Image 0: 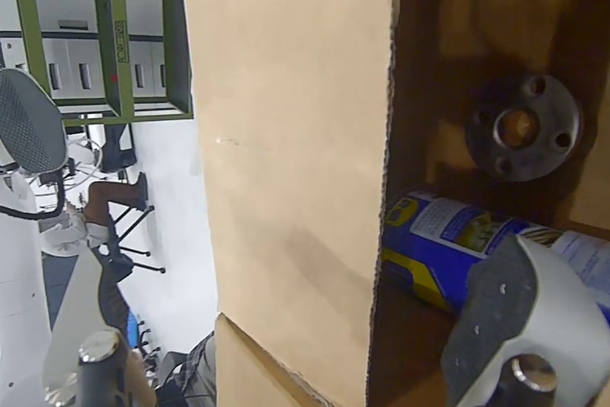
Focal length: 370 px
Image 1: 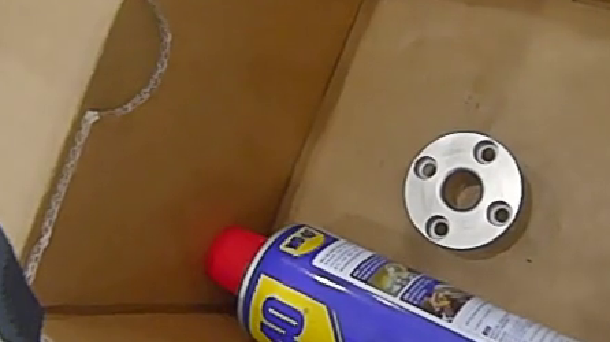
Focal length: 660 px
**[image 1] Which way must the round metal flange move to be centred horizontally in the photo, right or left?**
left

